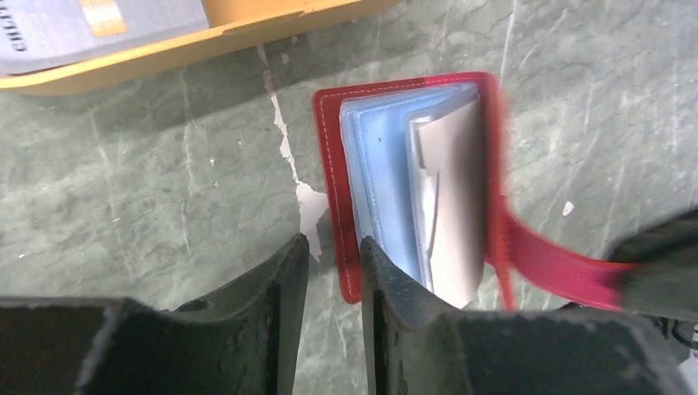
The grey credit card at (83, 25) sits 9.6cm from the camera.
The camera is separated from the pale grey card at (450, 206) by 16.8cm.
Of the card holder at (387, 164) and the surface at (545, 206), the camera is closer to the card holder at (387, 164).
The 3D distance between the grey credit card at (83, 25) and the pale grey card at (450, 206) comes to 14.9cm.
